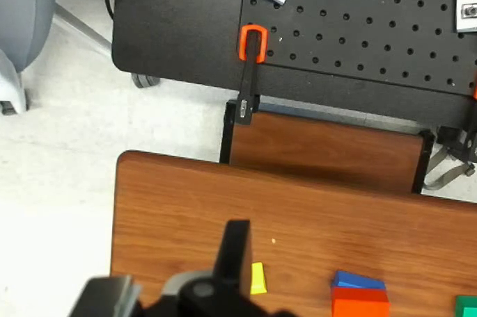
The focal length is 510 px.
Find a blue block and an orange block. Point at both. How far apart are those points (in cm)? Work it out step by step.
Blue block: at (347, 279), depth ~ 61.5 cm
Orange block: at (359, 305), depth ~ 58.5 cm
Gap across the image ~ 2.6 cm
Depth gap = 61.5 - 58.5 = 3.0 cm
Straight-line distance = sqrt(gap across the image**2 + depth gap**2) = sqrt(2.6**2 + 3.0**2) = 4.0 cm
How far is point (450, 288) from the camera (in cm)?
62.7
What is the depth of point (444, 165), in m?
1.31
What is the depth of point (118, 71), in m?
1.32
